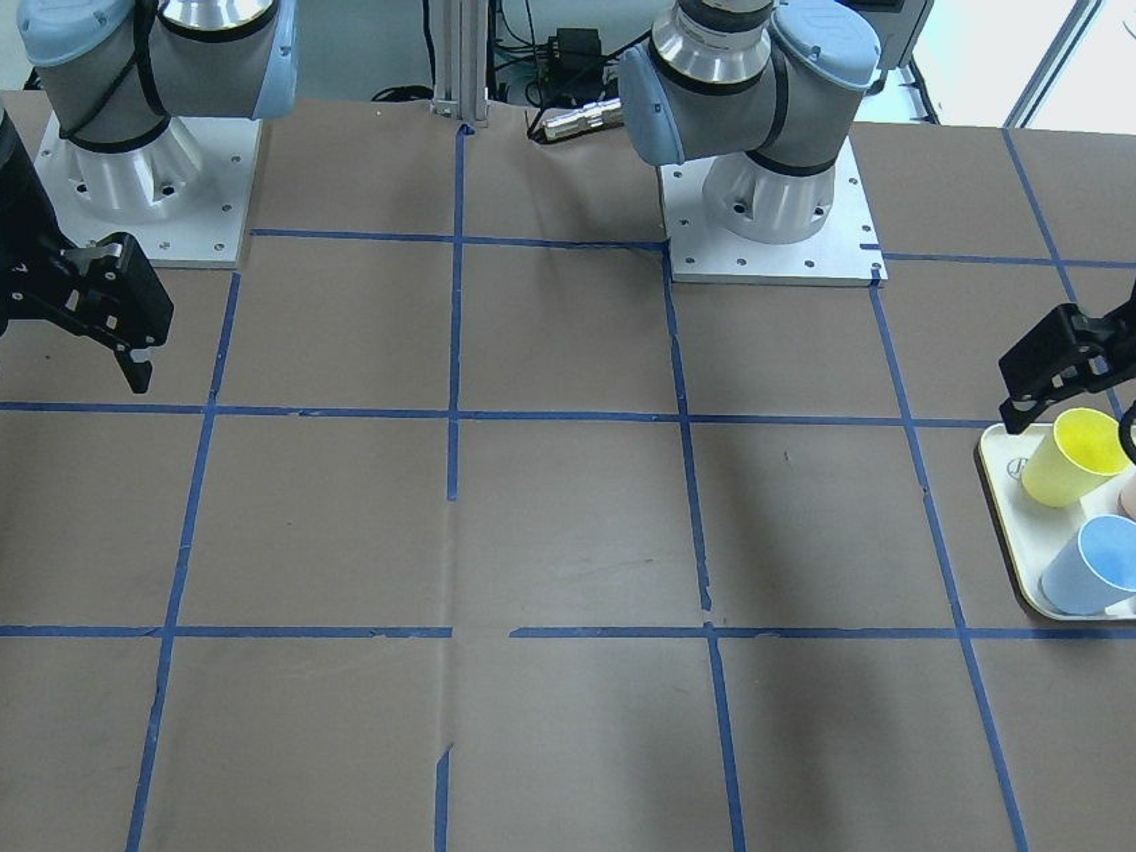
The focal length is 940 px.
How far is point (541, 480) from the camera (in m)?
0.94
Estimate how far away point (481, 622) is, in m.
0.86
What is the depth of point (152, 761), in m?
0.78
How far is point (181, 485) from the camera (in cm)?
91.5
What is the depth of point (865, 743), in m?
0.82
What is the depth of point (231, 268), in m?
1.05
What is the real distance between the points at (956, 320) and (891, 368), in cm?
11.0
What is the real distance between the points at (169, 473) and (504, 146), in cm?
57.9
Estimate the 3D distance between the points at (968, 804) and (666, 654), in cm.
28.0
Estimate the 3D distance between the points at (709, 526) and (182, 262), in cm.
64.7
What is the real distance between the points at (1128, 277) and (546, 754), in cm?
89.8
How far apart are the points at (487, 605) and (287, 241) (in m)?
0.51
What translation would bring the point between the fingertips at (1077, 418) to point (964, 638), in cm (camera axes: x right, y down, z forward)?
5.8, 18.2, 27.7
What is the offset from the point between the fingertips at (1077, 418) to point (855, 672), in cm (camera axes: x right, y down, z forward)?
-4.9, 21.0, 26.2
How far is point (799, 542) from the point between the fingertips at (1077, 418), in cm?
34.3
